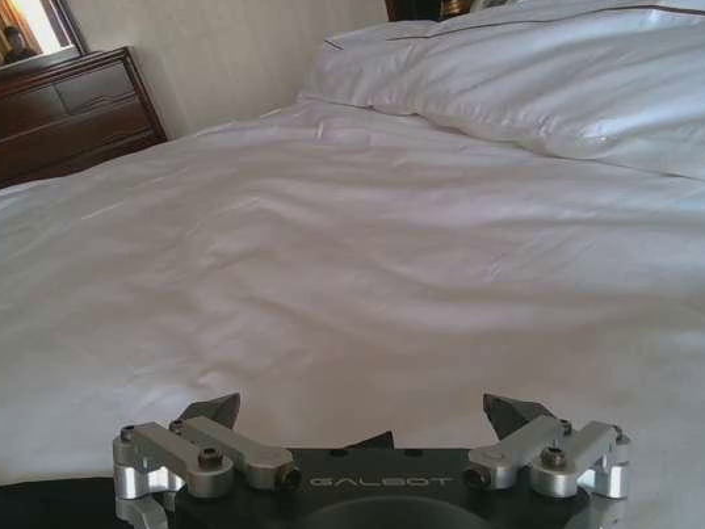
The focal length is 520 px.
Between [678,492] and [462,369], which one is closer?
[678,492]

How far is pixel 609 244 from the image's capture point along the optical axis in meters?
0.418

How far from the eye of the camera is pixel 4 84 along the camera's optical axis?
8.011ft

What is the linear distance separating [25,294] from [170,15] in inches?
110.62

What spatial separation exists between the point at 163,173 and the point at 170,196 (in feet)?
0.663

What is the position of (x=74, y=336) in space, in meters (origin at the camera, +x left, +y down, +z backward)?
(0.280, 0.073, -0.506)

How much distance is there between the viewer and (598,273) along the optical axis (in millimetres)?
393

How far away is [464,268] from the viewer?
0.455 metres

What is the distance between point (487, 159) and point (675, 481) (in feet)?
1.574

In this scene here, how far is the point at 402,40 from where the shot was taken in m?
0.940

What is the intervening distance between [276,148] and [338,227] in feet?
1.400

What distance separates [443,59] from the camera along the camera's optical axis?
0.788m

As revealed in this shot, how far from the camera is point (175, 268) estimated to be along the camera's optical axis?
0.595 meters

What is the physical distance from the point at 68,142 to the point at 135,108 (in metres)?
0.381

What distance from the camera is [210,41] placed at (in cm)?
306.7

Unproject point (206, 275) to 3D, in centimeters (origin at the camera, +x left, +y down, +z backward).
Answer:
(15.9, 1.2, -55.9)

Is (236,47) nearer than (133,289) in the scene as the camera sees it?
No

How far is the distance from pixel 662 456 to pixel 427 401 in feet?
0.425

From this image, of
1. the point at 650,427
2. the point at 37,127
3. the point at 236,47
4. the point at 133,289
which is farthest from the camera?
the point at 236,47

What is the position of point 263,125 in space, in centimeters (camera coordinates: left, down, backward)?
(21.5, -33.3, -124.3)

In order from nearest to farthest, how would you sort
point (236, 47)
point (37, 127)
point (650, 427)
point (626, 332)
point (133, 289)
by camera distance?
point (650, 427) < point (626, 332) < point (133, 289) < point (37, 127) < point (236, 47)

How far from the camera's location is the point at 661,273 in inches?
14.57
